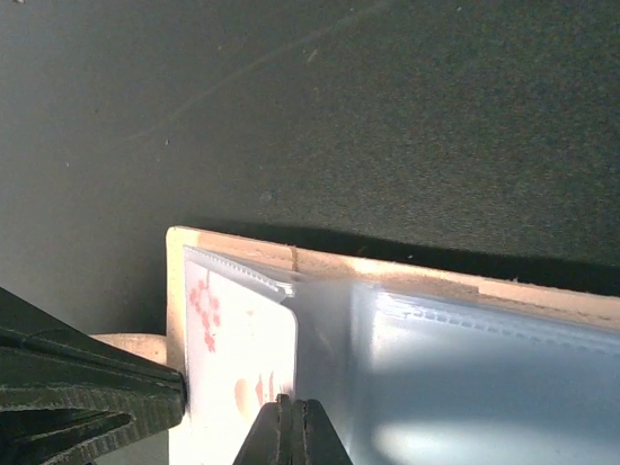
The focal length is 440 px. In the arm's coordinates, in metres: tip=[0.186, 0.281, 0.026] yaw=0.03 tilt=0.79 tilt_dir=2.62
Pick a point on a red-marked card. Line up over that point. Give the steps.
Red-marked card: at (239, 331)
Spot straight below the gripper: (342, 400)
Offset right in the picture ≈ -0.029 m
Offset up in the picture ≈ 0.015 m
Picture right, in the arm's axes = (cos(yaw), sin(yaw)) = (cos(0.03), sin(0.03)) = (1.000, 0.030)
Picture up, in the arm's axes = (-sin(yaw), cos(yaw)) = (-0.030, 1.000)
Move = offset right * picture right + offset up * picture up = -0.029 * (1.000, 0.030) + 0.015 * (-0.030, 1.000) = (-0.029, 0.014) m
New position = tip + move = (0.186, 0.281) + (-0.029, 0.014) = (0.157, 0.295) m
Distance to move = sqrt((-0.029)^2 + 0.014^2) = 0.032 m
Lined up to begin with (within 0.02 m)? 0.032 >= 0.02, so no
